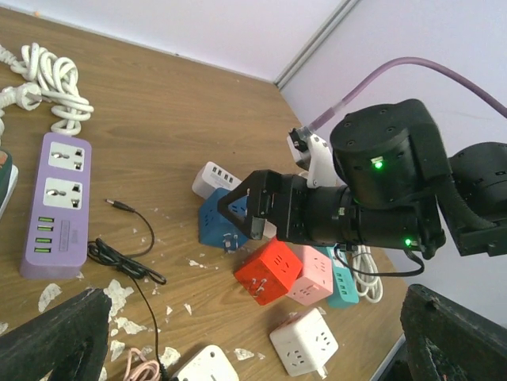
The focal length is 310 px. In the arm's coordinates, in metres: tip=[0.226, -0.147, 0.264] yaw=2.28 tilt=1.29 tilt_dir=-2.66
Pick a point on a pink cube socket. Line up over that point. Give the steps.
Pink cube socket: at (312, 286)
Where the gripper would land: below the image
Offset right in the image ≈ 0.259 m
Offset up in the image ≈ 0.169 m
Image right, in the arm's axes = (cos(yaw), sin(yaw)) = (cos(2.28), sin(2.28)) = (-0.651, 0.759)
Image up, in the arm's axes = (-sin(yaw), cos(yaw)) = (-0.759, -0.651)
Move = offset right · image right + offset up · image up = 0.259 · (-0.651, 0.759) + 0.169 · (-0.759, -0.651) = (-0.297, 0.087) m
Target = tip + move = (0.226, -0.147) + (-0.297, 0.087) = (-0.071, -0.060) m
Distance to move = √((-0.297)² + 0.087²) = 0.309 m
Lined up before moving (within 0.02 m)? 0.309 ≥ 0.02, so no
